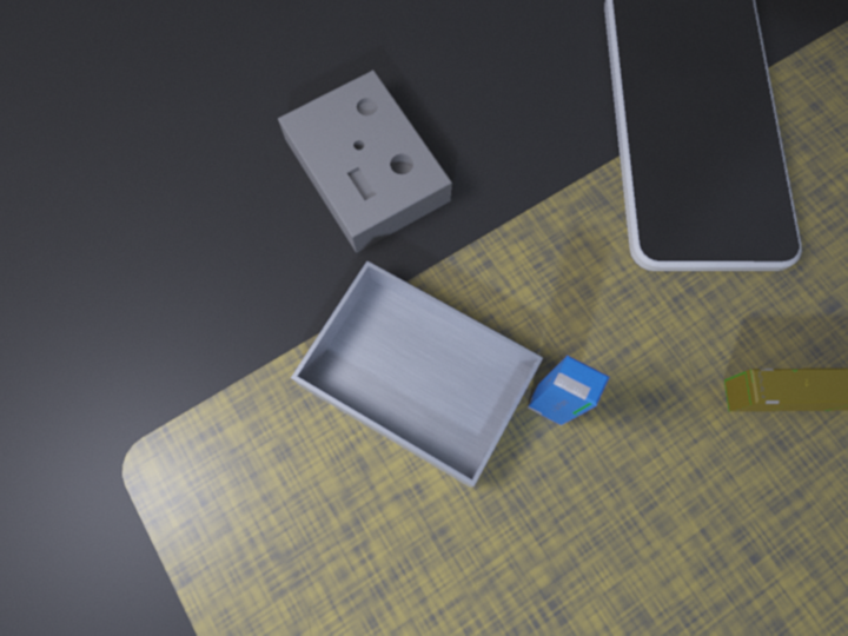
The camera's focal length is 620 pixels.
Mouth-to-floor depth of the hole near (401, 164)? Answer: About 0.008 m.
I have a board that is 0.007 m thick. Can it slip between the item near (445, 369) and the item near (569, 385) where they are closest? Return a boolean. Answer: False
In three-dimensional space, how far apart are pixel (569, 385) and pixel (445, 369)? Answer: About 0.070 m.
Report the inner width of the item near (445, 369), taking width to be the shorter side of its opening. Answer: About 0.056 m.
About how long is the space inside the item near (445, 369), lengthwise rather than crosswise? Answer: About 0.081 m.
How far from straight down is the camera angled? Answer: About 17 deg.
